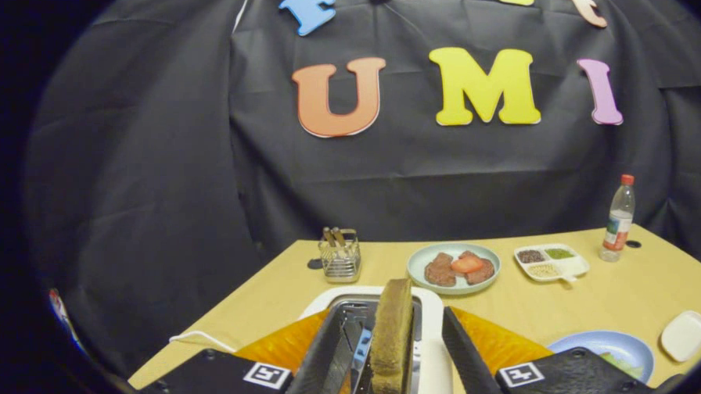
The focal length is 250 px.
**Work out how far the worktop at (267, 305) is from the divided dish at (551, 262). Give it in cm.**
60.9

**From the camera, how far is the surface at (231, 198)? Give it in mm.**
822

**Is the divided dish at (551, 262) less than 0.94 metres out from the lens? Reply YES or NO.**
YES

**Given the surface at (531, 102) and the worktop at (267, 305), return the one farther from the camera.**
surface at (531, 102)

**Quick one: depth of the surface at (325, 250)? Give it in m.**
0.511

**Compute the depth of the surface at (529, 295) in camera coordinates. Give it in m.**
0.336

